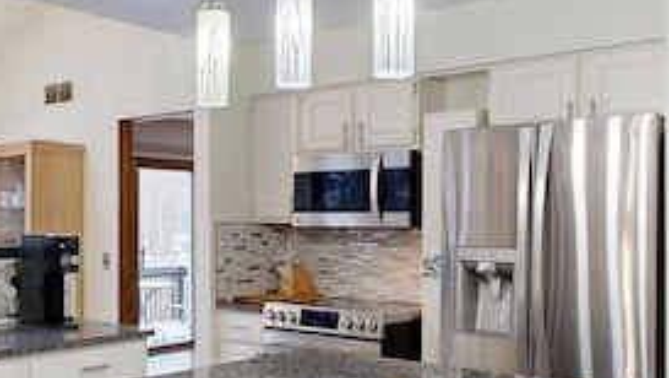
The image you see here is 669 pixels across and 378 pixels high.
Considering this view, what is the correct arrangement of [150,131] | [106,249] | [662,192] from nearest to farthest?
[662,192] < [106,249] < [150,131]

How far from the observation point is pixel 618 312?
3230mm

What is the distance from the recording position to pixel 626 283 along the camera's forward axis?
322 centimetres

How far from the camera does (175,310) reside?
24.8 feet

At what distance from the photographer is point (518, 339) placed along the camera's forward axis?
3457 millimetres

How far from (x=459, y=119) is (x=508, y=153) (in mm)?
417

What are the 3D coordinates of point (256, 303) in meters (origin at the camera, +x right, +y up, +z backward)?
(-0.48, -0.68, -4.70)

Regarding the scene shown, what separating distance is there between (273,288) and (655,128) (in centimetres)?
263

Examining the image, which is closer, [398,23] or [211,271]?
[398,23]

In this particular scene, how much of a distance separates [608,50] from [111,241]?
3.60 metres

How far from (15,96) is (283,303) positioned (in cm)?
341

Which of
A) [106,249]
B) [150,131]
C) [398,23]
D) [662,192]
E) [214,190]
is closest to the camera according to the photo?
[398,23]

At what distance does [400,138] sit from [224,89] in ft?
7.01

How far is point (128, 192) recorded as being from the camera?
18.4 feet

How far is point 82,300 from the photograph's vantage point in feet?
18.7

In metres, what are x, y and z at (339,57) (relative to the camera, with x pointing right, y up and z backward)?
(0.01, 0.72, -4.44)

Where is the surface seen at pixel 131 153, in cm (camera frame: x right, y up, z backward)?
(-146, 25, -560)

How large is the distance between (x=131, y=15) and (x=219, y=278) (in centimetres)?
161

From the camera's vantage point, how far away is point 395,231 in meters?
4.69

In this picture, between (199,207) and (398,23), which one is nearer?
(398,23)

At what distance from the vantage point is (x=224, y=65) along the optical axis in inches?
84.9

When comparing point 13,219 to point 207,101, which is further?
point 13,219

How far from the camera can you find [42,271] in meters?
3.37
